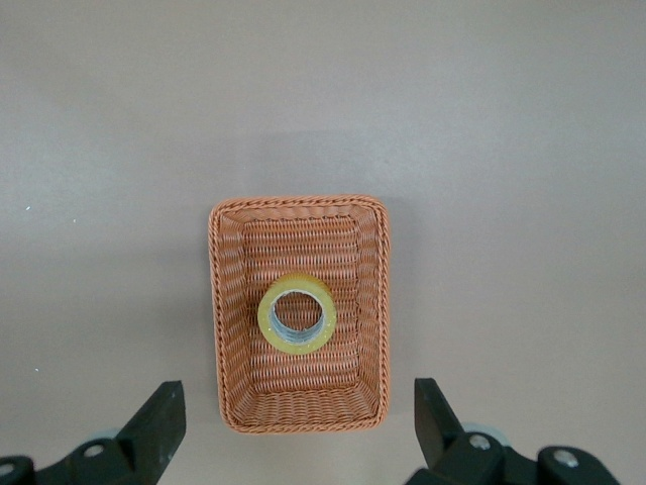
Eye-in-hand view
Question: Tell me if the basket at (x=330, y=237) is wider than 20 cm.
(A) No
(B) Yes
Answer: (B) Yes

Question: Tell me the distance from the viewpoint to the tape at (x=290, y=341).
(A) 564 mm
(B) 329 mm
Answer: (A) 564 mm

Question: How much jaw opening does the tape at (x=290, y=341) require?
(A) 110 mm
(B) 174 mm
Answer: (A) 110 mm

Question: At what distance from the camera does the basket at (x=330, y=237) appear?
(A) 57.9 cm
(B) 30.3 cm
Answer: (A) 57.9 cm

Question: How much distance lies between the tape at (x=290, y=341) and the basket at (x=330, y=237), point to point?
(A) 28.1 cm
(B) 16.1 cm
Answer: (B) 16.1 cm

